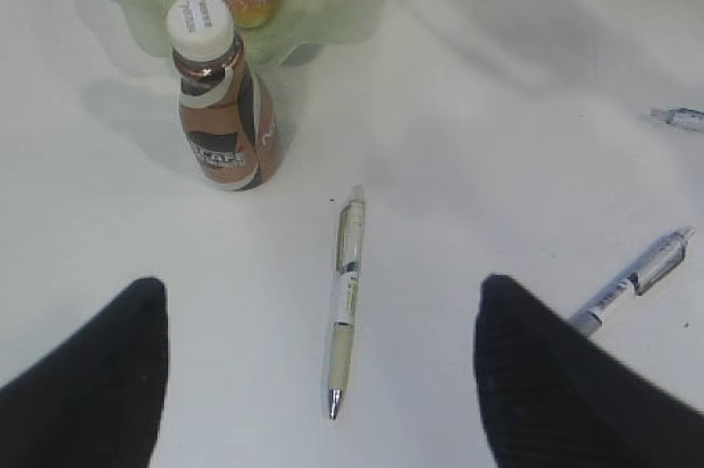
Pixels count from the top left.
How deep is the beige pen relative to the fingertips, in the gripper's pointing direction? (Unit: cm) No need to be exact. Just the number.
25
